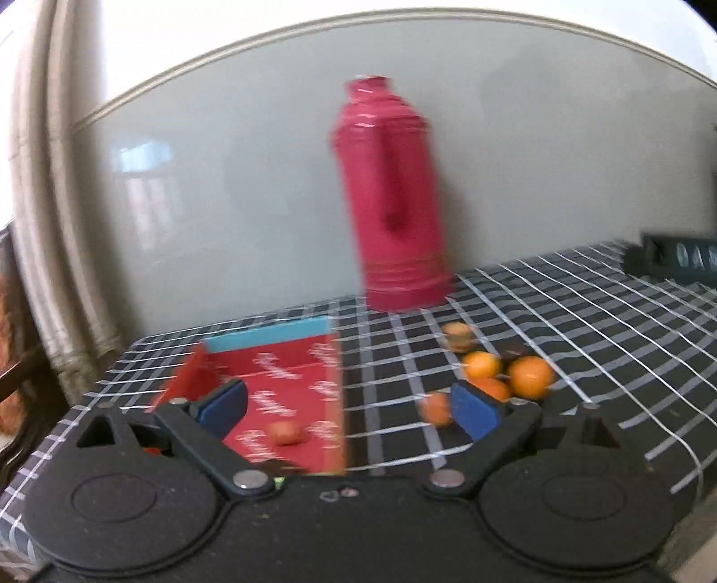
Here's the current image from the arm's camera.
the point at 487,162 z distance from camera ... 55 centimetres
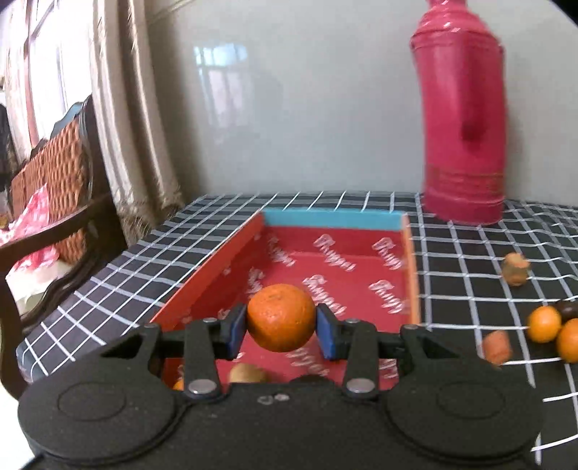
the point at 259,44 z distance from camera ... 44 centimetres
